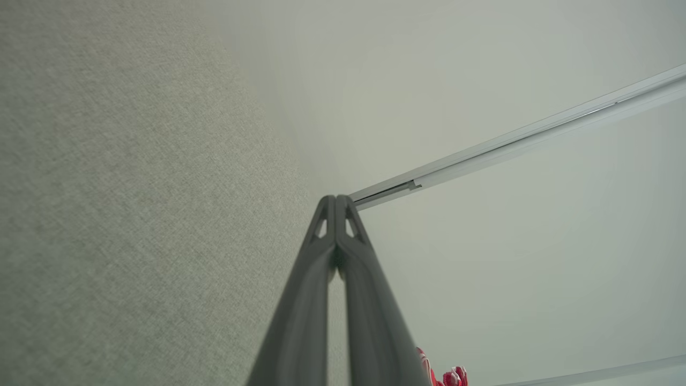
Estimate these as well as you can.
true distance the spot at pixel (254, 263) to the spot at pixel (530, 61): 27.0 inches
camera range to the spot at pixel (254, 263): 9.0 inches
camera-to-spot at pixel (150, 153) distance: 7.3 inches
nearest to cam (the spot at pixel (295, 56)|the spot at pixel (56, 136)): the spot at pixel (56, 136)
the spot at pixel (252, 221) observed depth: 9.7 inches
